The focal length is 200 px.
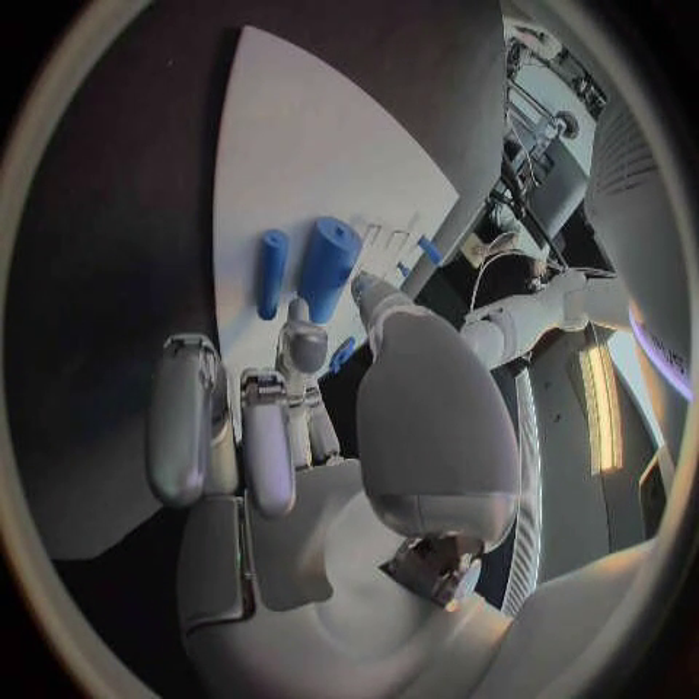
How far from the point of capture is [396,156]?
0.400 feet

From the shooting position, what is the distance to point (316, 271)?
12.2cm

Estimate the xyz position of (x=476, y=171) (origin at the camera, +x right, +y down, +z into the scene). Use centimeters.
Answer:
(25.0, -26.7, 26.1)

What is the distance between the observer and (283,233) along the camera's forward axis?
99mm

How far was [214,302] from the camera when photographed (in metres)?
0.103

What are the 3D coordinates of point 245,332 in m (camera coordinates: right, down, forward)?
(-0.076, -0.010, 0.140)

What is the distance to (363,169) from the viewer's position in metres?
0.113

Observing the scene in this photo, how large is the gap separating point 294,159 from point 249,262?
2.07 inches

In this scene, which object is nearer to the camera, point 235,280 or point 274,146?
point 274,146

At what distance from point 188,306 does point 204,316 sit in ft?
0.047

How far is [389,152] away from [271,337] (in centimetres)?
15.7

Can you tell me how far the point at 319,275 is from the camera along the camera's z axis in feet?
0.403

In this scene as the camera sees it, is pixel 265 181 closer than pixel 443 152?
Yes

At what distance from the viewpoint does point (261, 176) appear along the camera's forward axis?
74 mm

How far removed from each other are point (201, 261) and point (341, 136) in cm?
9.2

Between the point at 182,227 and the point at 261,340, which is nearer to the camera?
the point at 182,227

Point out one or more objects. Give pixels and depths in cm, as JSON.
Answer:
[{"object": "thin blue bar", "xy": [274, 271], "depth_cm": 10.1}, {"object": "blue cylinder", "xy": [326, 265], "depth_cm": 11.7}]

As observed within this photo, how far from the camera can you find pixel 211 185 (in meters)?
0.062
